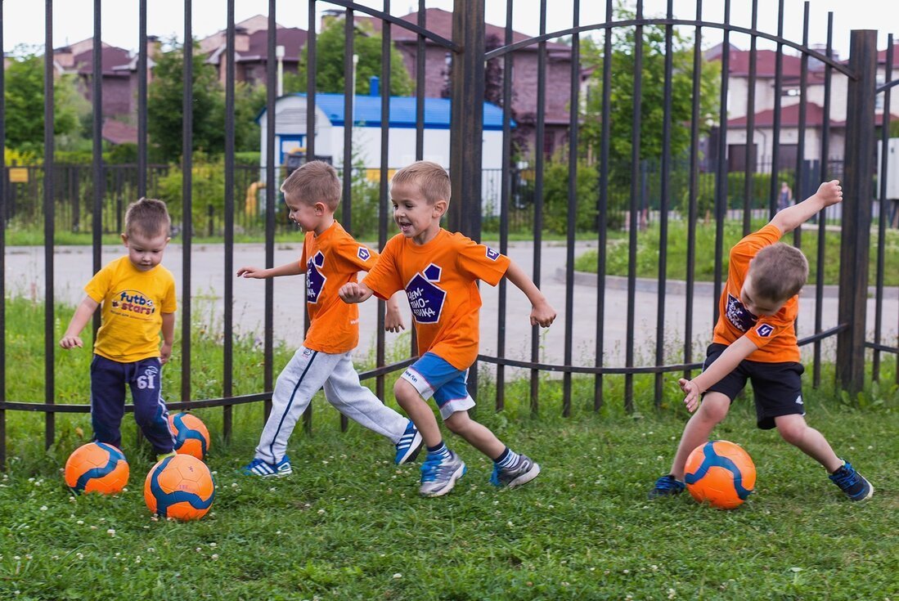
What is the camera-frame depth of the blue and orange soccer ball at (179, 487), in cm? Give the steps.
Edges: (143, 488), (214, 488)
Actual size parallel to the image plane ≈ 26.9 cm
Apparent size = 214 - 143 = 71 px
Focal length ≈ 1110 px
Distance from the camera = focal length · actual size / apparent size = 1110 · 26.9 / 71 = 420.5 cm
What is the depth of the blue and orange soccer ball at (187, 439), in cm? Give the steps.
Edges: (189, 413), (189, 455)
Actual size parallel to the image plane ≈ 19.2 cm
Apparent size = 455 - 413 = 42 px
Distance from the camera = focal length · actual size / apparent size = 1110 · 19.2 / 42 = 507.4 cm
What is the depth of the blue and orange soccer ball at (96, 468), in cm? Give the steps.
Edges: (64, 468), (129, 468)
Actual size parallel to the image plane ≈ 26.3 cm
Apparent size = 129 - 64 = 65 px
Distance from the camera = focal length · actual size / apparent size = 1110 · 26.3 / 65 = 449.1 cm
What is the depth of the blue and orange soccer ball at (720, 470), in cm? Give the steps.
Edges: (684, 474), (756, 474)
Actual size parallel to the image plane ≈ 28.7 cm
Apparent size = 756 - 684 = 72 px
Distance from the camera = focal length · actual size / apparent size = 1110 · 28.7 / 72 = 442.5 cm
